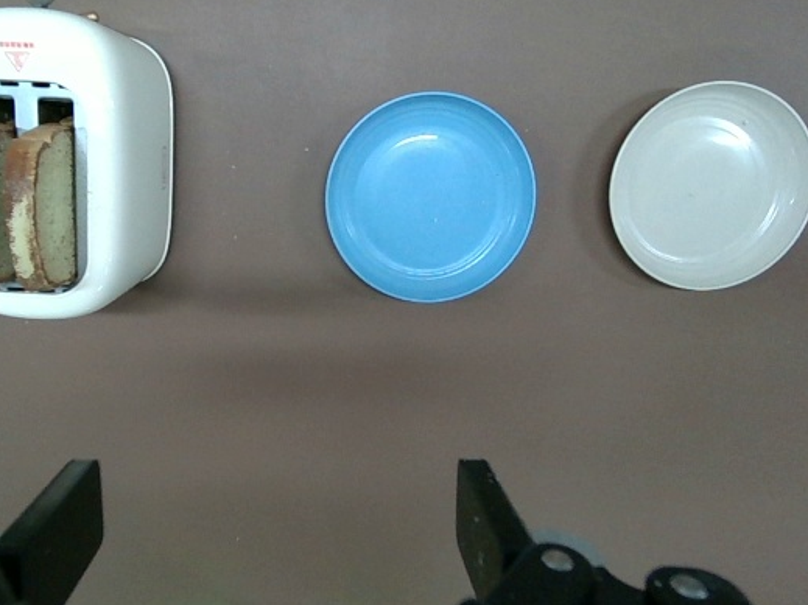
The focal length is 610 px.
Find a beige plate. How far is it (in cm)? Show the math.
Location: (710, 185)
Endpoints: (710, 83), (710, 290)
Apparent size = 290 − 83 = 207 px
True size ≈ 19.9 cm
Distance = focal length × true size ÷ apparent size = 610 × 19.9 ÷ 207 = 58.6 cm
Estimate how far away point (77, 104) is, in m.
0.421
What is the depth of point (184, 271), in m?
0.602
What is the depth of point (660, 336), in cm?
61.3
